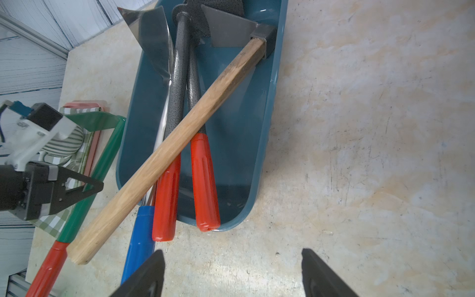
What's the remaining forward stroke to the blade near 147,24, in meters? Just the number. 0.235
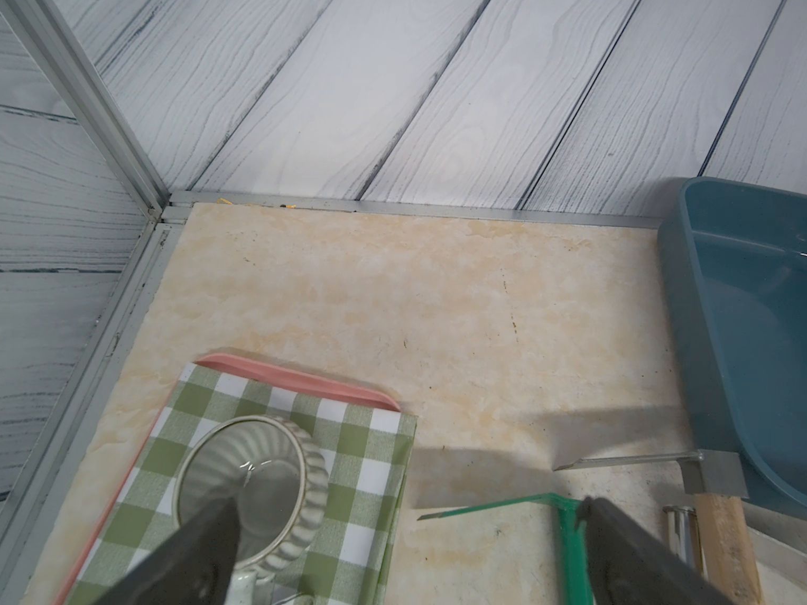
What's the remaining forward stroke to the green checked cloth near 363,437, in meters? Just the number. 0.166
